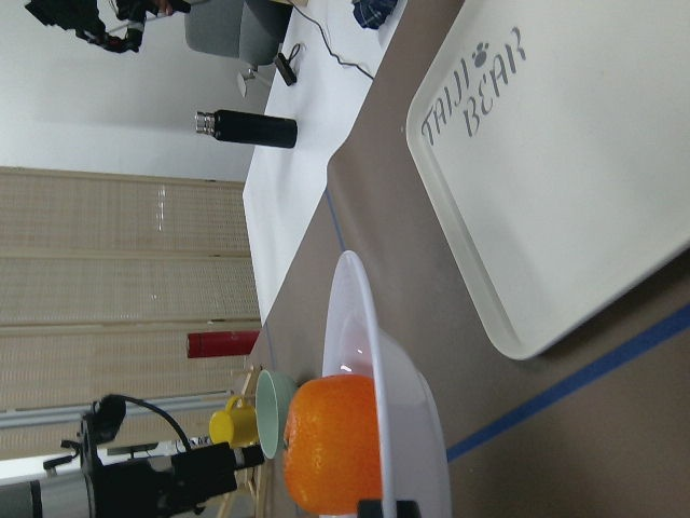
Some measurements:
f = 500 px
What's the depth to pixel (187,297)? Use mm. Leave out the unit.
1990

For pixel (495,267) and pixel (619,37), which is farther from the camera?
pixel (495,267)

What is the distance between the camera and pixel (307,49)? Use mm. Leave out the unit.
1120

